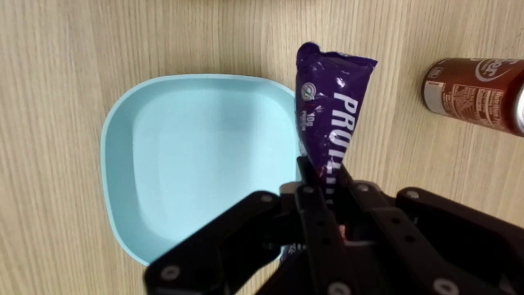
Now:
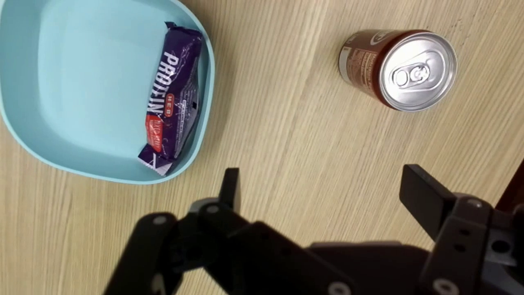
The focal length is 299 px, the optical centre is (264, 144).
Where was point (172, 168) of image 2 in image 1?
hidden
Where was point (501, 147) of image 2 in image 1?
out of view
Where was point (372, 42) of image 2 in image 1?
[482, 78]
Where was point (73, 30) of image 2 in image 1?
[166, 133]
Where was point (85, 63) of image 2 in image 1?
[180, 161]
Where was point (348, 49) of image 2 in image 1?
[439, 84]
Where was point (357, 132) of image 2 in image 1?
[447, 154]
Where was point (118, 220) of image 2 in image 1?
out of view
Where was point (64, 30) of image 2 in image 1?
[157, 135]
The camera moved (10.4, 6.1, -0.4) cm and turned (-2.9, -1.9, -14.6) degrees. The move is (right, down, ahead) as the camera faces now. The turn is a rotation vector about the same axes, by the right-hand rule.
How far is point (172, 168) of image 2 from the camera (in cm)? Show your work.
Match in image 1: hidden, so can't triangulate
Depth ≈ 30.9 cm
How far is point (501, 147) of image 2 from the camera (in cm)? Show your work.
Match in image 1: out of view, so can't triangulate
Depth ≈ 34.7 cm
